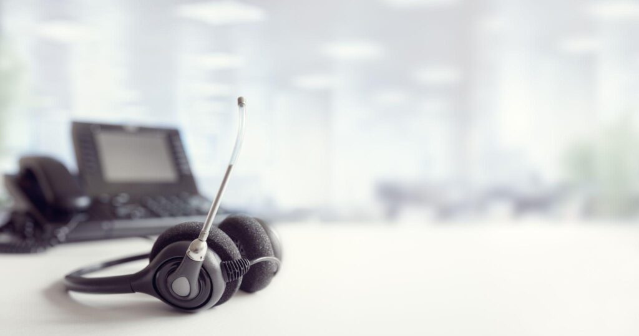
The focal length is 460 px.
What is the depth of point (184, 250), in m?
0.376
